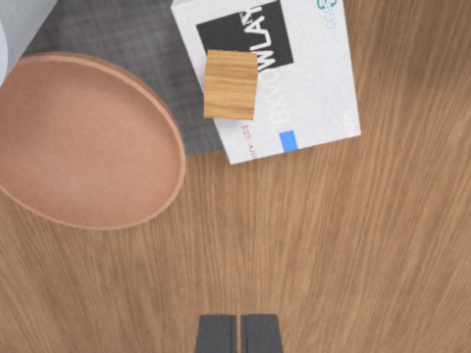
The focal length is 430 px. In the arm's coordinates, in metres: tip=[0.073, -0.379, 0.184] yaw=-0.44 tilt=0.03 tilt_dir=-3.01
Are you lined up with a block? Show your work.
Block: at (231, 84)
Going straight down, the gripper lands at: (241, 118)
Gap right in the picture ≈ -0.005 m
Gap up in the picture ≈ 0.031 m
Picture right, in the arm's axes = (cos(yaw), sin(yaw)) = (cos(-0.44), sin(-0.44)) = (0.905, -0.426)
Picture up, in the arm's axes = (-sin(yaw), cos(yaw)) = (0.426, 0.905)
Move = gap right · picture right + gap up · picture up = -0.005 · (0.905, -0.426) + 0.031 · (0.426, 0.905) = (0.009, 0.030) m
New position = tip + move = (0.073, -0.379) + (0.009, 0.030) = (0.082, -0.349) m
Distance to move = √(0.009² + 0.030²) = 0.031 m
Lined up (within 0.02 m)? 0.031 ≥ 0.02, so no
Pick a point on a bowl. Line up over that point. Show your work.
Bowl: at (79, 142)
Going straight down, the gripper lands at: (241, 118)
Gap right in the picture ≈ -0.117 m
Gap up in the picture ≈ -0.057 m
Picture right, in the arm's axes = (cos(yaw), sin(yaw)) = (cos(-0.44), sin(-0.44)) = (0.905, -0.426)
Picture up, in the arm's axes = (-sin(yaw), cos(yaw)) = (0.426, 0.905)
Move = gap right · picture right + gap up · picture up = -0.117 · (0.905, -0.426) + (-0.057) · (0.426, 0.905) = (-0.130, -0.002) m
New position = tip + move = (0.073, -0.379) + (-0.130, -0.002) = (-0.057, -0.381) m
Distance to move = √((-0.130)² + (-0.002)²) = 0.130 m
Already lined up (within 0.02 m)? 0.130 ≥ 0.02, so no
